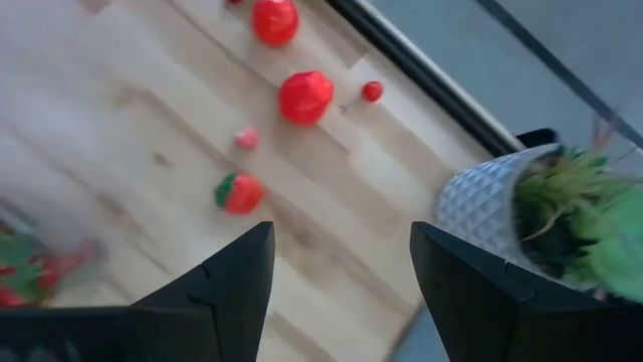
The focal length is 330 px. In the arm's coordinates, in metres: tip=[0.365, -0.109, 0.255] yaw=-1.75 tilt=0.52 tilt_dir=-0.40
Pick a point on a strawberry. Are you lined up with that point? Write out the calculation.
Strawberry: pixel (239, 193)
Going straight down, the gripper lands at: (299, 230)
Error right in the image ~ -0.062 m
Error up in the image ~ 0.035 m
Image right, in the arm's axes = (cos(yaw), sin(yaw)) = (cos(-1.75), sin(-1.75)) = (-0.178, -0.984)
Image up, in the arm's axes = (-sin(yaw), cos(yaw)) = (0.984, -0.178)
Move = error right * image right + error up * image up = -0.062 * (-0.178, -0.984) + 0.035 * (0.984, -0.178) = (0.045, 0.055) m
New position = tip + move = (0.365, -0.109) + (0.045, 0.055) = (0.410, -0.054) m
Length of the move = sqrt(0.045**2 + 0.055**2) = 0.071 m
Lined up (within 0.02 m)? 0.071 >= 0.02, so no
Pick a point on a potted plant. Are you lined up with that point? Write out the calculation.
Potted plant: pixel (482, 217)
Going straight down, the gripper lands at: (299, 230)
Error right in the image ~ 0.167 m
Error up in the image ~ 0.013 m
Image right, in the arm's axes = (cos(yaw), sin(yaw)) = (cos(-1.75), sin(-1.75)) = (-0.178, -0.984)
Image up, in the arm's axes = (-sin(yaw), cos(yaw)) = (0.984, -0.178)
Move = error right * image right + error up * image up = 0.167 * (-0.178, -0.984) + 0.013 * (0.984, -0.178) = (-0.017, -0.167) m
New position = tip + move = (0.365, -0.109) + (-0.017, -0.167) = (0.348, -0.276) m
Length of the move = sqrt((-0.017)**2 + (-0.167)**2) = 0.168 m
Lined up (within 0.02 m)? 0.168 >= 0.02, so no
